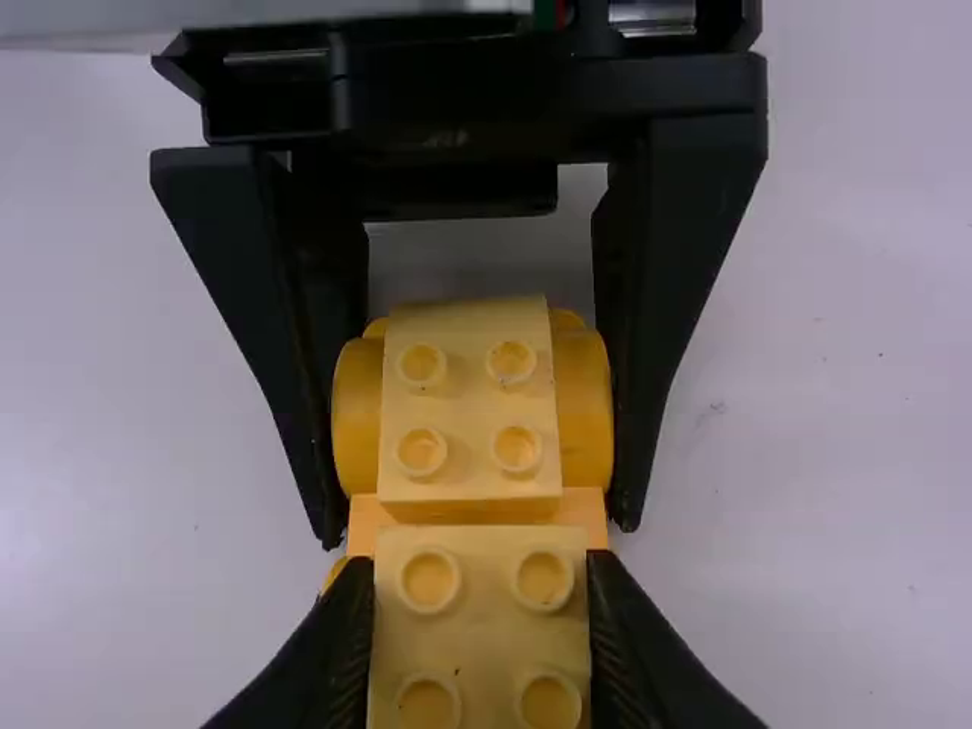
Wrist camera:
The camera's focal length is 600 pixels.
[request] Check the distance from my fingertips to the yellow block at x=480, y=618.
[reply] 0.7 cm
